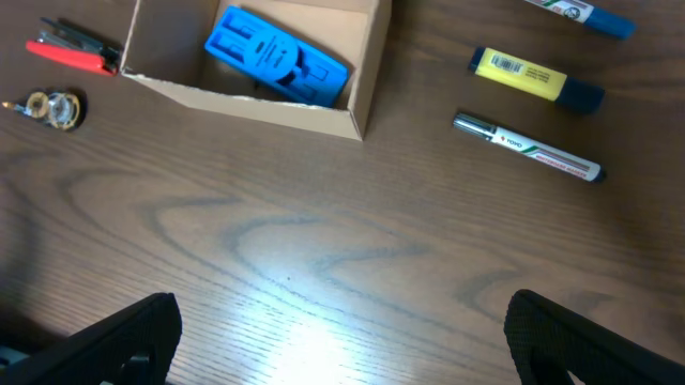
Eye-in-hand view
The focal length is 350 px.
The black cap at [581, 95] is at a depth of 30 cm.
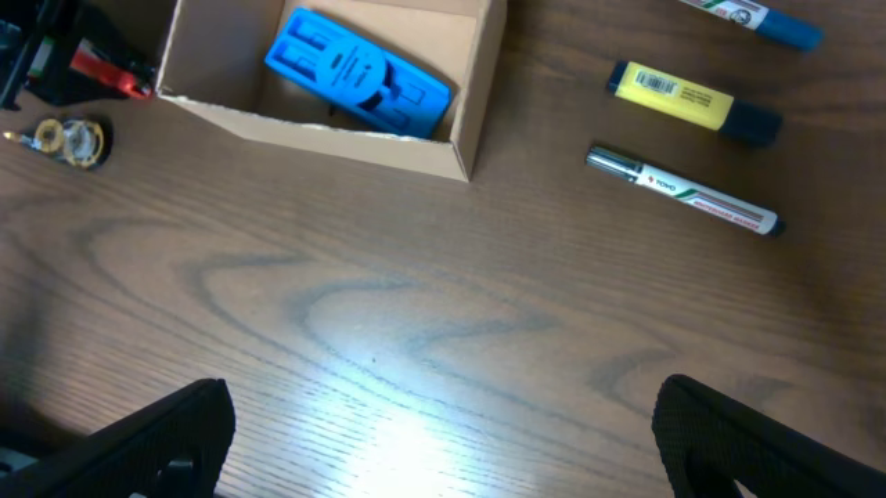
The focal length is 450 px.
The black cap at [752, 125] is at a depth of 30 cm.
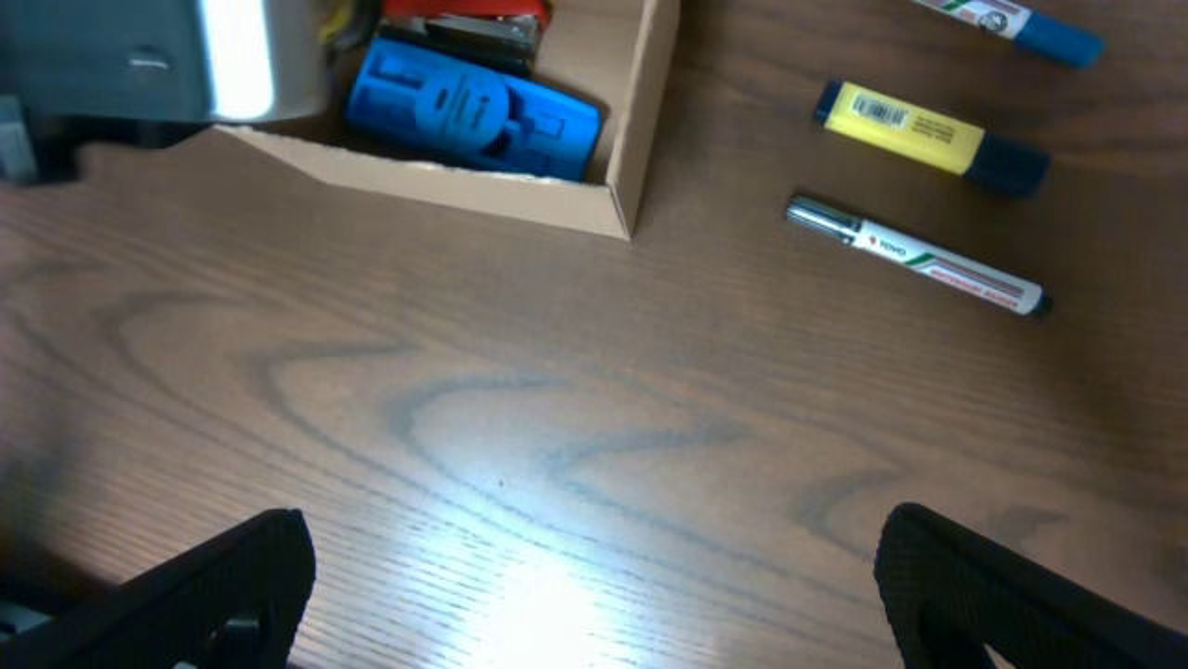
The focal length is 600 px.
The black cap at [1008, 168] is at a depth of 30 cm.
